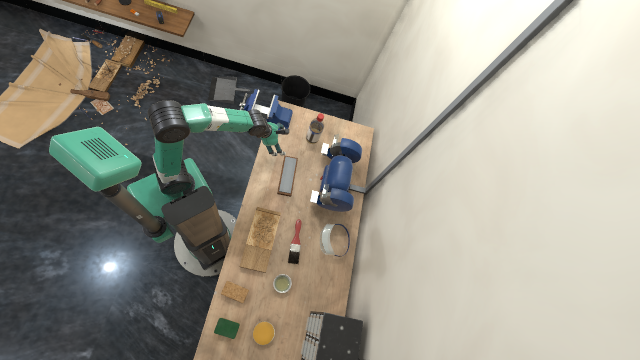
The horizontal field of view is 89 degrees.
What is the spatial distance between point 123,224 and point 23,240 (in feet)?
1.941

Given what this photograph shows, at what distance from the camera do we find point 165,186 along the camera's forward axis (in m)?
1.240

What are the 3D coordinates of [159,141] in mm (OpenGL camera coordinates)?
(-473, 113, -963)

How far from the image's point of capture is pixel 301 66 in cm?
275.3

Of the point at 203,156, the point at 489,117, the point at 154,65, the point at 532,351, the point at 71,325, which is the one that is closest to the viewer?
the point at 532,351

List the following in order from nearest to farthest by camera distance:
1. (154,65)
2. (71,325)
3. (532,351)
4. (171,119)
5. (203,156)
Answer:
1. (532,351)
2. (171,119)
3. (71,325)
4. (203,156)
5. (154,65)

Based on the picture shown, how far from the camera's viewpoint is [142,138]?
8.394 ft

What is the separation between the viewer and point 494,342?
0.628 metres

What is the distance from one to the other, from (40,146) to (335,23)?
2.313 meters

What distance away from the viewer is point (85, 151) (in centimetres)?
72.6

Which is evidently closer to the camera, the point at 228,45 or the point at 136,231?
the point at 136,231

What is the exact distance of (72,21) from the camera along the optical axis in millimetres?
2784

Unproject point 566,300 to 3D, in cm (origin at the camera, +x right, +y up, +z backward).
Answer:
(38.3, -18.7, -50.8)

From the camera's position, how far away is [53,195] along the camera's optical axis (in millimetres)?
2285

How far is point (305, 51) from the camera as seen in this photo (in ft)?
8.496

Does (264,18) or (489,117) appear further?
(264,18)

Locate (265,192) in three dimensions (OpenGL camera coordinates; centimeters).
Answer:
(-28.2, -6.5, -169.2)

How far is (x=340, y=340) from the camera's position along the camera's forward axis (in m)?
1.234

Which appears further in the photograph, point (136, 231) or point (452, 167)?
point (136, 231)

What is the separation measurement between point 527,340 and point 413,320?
42.1cm

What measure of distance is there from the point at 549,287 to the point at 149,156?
2.630 metres

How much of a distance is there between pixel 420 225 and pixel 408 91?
0.757 m

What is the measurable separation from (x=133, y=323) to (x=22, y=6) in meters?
2.778
